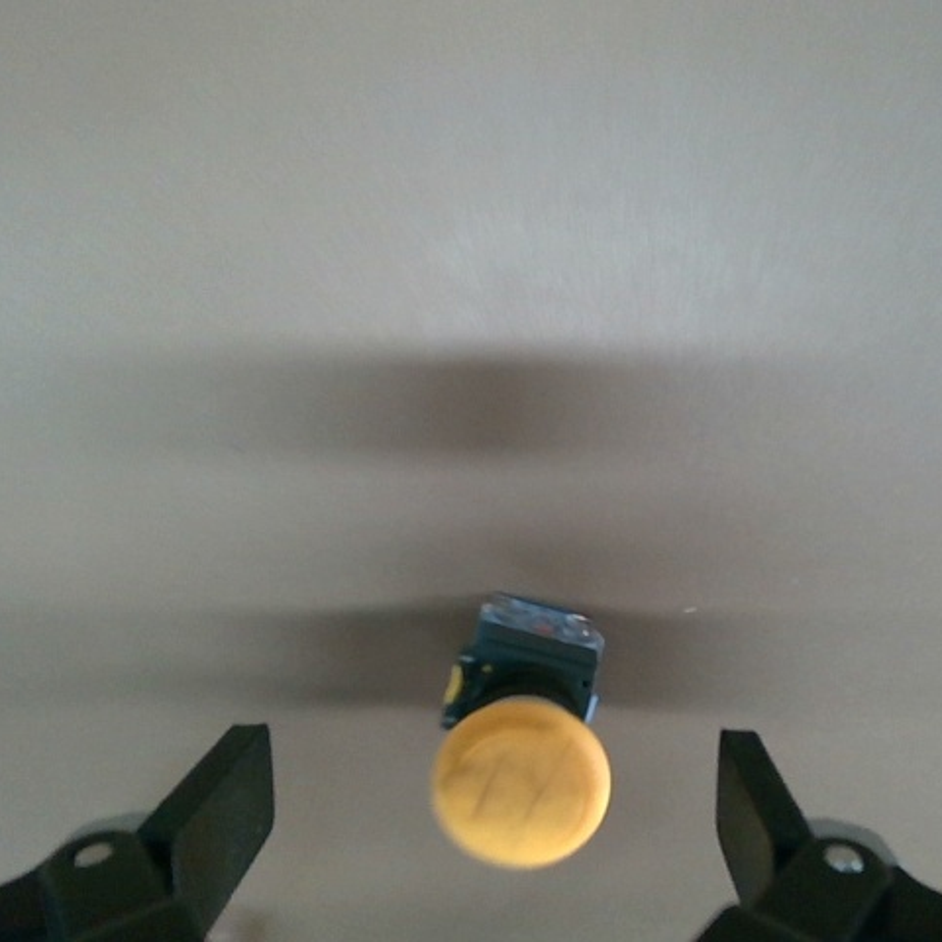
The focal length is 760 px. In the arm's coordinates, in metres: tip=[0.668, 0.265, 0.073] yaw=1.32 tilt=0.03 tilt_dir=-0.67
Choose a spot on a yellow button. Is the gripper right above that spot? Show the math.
Yellow button: at (523, 784)
Where the gripper would land: (502, 750)
Error right in the picture ≈ 0.005 m
Error up in the picture ≈ -0.005 m
Picture right, in the arm's axes = (cos(yaw), sin(yaw)) = (cos(1.32), sin(1.32)) = (0.248, 0.969)
Picture up, in the arm's axes = (-sin(yaw), cos(yaw)) = (-0.969, 0.248)
Move = error right × picture right + error up × picture up = 0.005 × (0.248, 0.969) + (-0.005) × (-0.969, 0.248) = (0.006, 0.004) m
New position = tip + move = (0.668, 0.265) + (0.006, 0.004) = (0.674, 0.269) m
Distance to move = √(0.006² + 0.004²) = 0.007 m
Lined up (within 0.02 m)? 0.007 < 0.02, so yes
